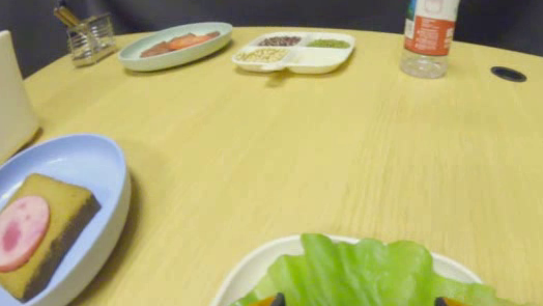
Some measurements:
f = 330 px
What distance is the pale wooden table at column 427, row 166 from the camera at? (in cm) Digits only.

25.0

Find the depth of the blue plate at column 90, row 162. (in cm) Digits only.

30.4

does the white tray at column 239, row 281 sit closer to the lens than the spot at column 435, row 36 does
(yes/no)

Yes

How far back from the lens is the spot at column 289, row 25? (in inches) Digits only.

30.3

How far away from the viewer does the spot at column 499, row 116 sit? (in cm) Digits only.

29.8

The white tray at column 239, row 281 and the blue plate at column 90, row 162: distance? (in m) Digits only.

0.223

